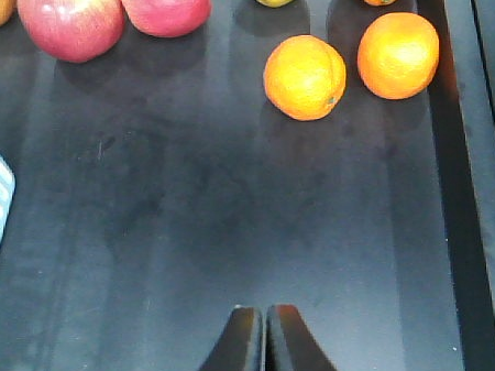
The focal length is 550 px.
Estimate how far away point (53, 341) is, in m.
0.442
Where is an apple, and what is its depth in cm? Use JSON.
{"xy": [70, 10], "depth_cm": 49.4}
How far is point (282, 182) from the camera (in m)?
0.499
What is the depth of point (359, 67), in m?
0.514
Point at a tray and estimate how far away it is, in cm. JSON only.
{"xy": [173, 203], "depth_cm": 49.3}
